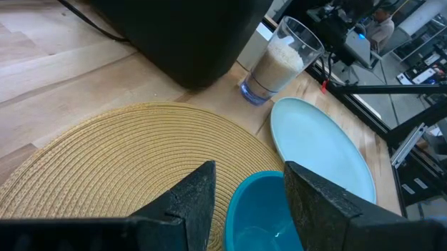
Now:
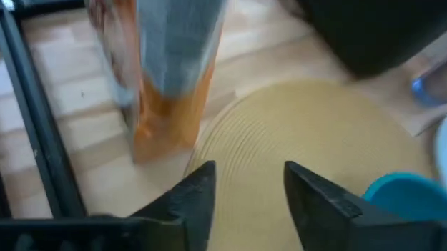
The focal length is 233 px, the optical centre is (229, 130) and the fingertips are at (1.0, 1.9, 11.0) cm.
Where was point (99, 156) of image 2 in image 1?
out of view
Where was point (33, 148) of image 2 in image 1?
out of view
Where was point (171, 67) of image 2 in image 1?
out of view
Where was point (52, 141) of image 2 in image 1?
out of view
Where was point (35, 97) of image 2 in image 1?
out of view
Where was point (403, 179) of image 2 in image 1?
[260, 179]
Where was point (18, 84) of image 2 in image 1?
out of view
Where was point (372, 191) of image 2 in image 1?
[238, 196]
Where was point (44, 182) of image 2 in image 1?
out of view
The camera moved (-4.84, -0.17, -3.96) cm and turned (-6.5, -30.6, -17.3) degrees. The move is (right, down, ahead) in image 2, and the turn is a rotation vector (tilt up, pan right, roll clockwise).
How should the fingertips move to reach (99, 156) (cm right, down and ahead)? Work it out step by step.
In image 1: out of view, so can't triangulate
Estimated depth ≈ 24.5 cm
Right of the camera = (x - centre x) × depth / focal length = (99 - 229) × 24.5 / 233 = -13.7 cm
Down from the camera = (y - centre y) × depth / focal length = (156 - 130) × 24.5 / 233 = 2.7 cm
Offset = (right, down, depth) - fingertips = (-13.7, 2.7, 24.5) - (1.0, 1.9, 11.0) = (-14.7, 0.8, 13.5) cm
If I closed now, would that point be between the fingertips? no
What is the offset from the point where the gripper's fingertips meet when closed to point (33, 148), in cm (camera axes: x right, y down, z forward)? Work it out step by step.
In image 1: out of view, so can't triangulate
Estimated depth ≈ 21.9 cm
Right of the camera ≈ -18.7 cm
Down from the camera ≈ 1.7 cm
Offset = (right, down, depth) - fingertips = (-18.7, 1.7, 21.9) - (1.0, 1.9, 11.0) = (-19.7, -0.2, 10.9) cm
If I closed now, would that point be between the fingertips? no
